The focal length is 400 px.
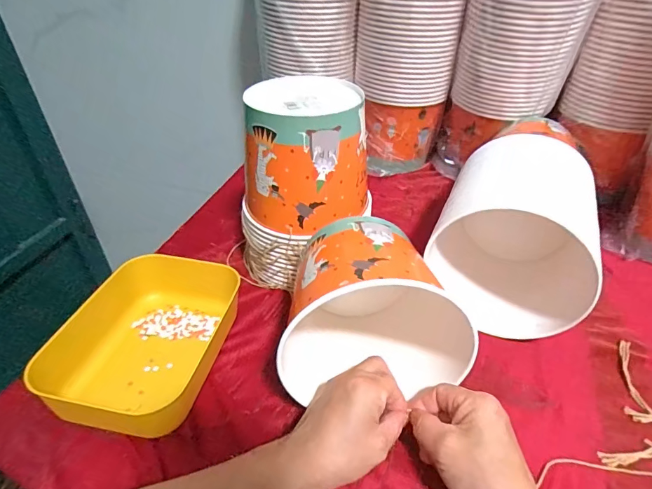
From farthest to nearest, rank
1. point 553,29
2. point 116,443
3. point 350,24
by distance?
point 350,24 > point 553,29 > point 116,443

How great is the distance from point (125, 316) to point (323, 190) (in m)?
0.268

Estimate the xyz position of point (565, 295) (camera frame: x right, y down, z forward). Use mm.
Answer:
(294, 63, 491)

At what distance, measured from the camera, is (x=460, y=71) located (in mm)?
651

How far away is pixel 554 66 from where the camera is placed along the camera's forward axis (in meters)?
0.570

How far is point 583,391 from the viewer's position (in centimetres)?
40.4

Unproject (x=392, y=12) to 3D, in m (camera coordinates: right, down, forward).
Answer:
(0.104, -0.364, 0.629)

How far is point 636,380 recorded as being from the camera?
1.352 feet

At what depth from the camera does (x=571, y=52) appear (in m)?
0.574

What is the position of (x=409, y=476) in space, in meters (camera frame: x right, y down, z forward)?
(0.071, 0.197, 0.340)

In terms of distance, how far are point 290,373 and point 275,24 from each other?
1.809 ft

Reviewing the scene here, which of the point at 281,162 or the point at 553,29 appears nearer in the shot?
the point at 281,162

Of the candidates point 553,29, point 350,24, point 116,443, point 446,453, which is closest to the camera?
point 446,453

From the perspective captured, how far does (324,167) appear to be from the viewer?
1.365 feet

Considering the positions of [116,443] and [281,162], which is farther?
[281,162]

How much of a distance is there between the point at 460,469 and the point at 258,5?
2.331ft

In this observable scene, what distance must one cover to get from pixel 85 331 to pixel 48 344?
0.043 m

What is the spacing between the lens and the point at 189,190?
4.651 ft

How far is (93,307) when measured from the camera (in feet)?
1.364

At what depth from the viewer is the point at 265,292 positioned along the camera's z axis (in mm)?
508

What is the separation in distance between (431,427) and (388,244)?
155 millimetres

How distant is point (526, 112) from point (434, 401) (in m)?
0.485

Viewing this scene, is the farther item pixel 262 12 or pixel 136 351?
pixel 262 12
